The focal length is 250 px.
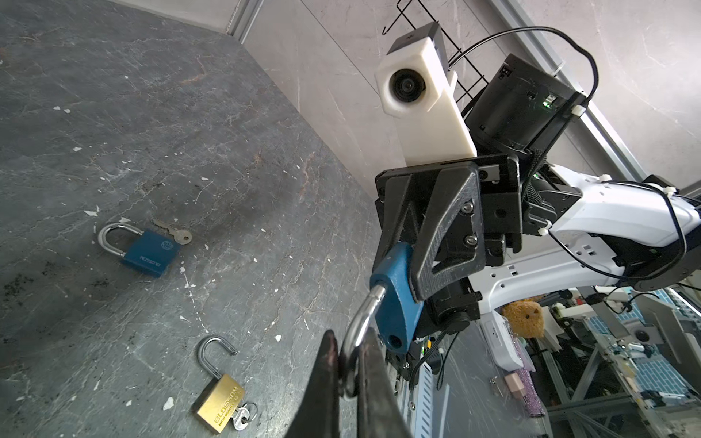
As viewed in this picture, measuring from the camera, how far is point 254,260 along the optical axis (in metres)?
0.33

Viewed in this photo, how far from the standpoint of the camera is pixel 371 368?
74 mm

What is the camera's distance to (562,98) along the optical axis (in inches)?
7.42

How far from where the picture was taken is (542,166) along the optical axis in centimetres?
28.2

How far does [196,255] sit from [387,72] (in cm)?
27.4

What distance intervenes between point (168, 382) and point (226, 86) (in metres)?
0.49

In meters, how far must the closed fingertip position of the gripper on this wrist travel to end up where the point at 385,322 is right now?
0.02

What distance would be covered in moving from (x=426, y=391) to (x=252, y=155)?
0.49 m

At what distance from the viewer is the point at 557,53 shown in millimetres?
502

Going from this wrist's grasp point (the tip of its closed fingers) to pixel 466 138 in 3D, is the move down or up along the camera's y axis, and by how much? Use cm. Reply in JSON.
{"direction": "up", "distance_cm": 9.4}

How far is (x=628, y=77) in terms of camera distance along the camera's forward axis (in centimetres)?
48.5

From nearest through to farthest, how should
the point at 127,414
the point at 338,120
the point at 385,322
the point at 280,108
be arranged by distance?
the point at 385,322
the point at 127,414
the point at 280,108
the point at 338,120

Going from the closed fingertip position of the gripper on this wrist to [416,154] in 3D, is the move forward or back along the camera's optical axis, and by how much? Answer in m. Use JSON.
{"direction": "forward", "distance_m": 0.088}

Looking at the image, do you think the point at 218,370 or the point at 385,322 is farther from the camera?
the point at 218,370

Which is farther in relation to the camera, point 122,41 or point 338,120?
point 338,120

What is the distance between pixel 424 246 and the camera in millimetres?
123

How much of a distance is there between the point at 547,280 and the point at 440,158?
13.04 inches

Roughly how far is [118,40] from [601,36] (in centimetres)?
85.7

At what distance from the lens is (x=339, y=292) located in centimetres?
40.9

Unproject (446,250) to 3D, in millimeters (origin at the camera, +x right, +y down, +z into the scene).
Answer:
(65, 27, 164)

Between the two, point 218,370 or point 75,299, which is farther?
point 218,370

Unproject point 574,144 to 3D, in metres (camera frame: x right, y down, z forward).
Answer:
(0.501, -0.131, 0.547)

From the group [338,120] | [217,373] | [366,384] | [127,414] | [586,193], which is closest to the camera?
[366,384]

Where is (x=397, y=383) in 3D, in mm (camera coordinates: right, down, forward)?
(75, 259, 387)

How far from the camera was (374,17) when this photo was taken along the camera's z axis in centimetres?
59.2

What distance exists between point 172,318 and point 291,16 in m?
0.71

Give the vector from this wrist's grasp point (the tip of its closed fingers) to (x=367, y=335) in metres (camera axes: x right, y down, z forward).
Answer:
(0.007, -0.007, -0.005)
